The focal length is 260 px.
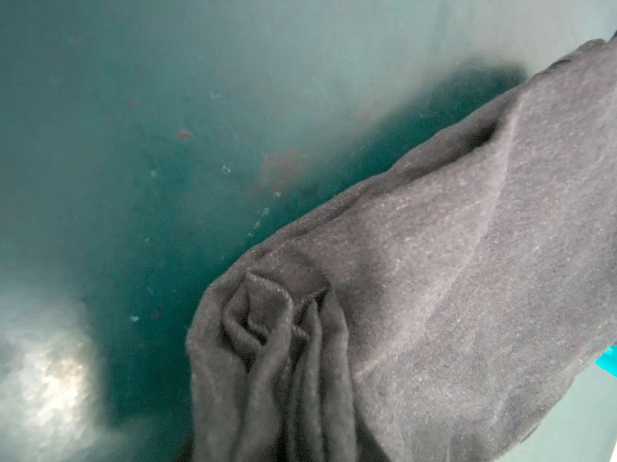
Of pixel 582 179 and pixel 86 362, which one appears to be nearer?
pixel 86 362

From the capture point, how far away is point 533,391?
18.9cm

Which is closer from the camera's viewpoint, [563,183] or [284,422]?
[284,422]

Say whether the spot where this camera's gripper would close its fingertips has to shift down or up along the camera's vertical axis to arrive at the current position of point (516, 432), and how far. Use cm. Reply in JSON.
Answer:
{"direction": "down", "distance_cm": 8.0}

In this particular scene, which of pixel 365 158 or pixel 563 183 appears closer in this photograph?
pixel 365 158

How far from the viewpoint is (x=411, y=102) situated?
4.65 inches

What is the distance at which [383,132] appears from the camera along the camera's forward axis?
114mm

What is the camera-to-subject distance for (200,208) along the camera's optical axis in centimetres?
8.3

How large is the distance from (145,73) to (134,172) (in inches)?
1.05

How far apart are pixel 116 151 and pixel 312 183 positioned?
65mm

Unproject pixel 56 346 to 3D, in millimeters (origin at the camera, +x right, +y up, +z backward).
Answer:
(-73, -32, -69)

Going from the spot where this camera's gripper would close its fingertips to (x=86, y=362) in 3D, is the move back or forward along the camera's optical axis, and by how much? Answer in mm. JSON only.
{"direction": "back", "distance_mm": 22}

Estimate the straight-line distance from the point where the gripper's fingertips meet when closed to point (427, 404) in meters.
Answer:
0.085

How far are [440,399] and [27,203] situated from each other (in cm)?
18.3

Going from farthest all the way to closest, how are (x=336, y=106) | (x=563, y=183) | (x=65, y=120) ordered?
(x=563, y=183), (x=336, y=106), (x=65, y=120)

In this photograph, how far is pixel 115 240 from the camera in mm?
72

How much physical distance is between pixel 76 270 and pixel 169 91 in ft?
0.183

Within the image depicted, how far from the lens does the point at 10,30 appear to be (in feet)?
0.178

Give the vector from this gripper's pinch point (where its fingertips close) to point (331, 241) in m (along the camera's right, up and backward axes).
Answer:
(0.017, 0.045, -0.001)

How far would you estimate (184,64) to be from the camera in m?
0.073

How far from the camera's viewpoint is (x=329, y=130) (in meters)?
0.102

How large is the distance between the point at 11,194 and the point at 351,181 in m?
0.107

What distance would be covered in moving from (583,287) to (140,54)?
25.6cm

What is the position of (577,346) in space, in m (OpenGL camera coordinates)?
(0.183, -0.074, -0.196)

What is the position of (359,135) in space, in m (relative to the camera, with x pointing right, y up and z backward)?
(0.021, 0.037, -0.109)

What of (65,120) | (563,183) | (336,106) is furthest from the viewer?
(563,183)

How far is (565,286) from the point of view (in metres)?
0.170
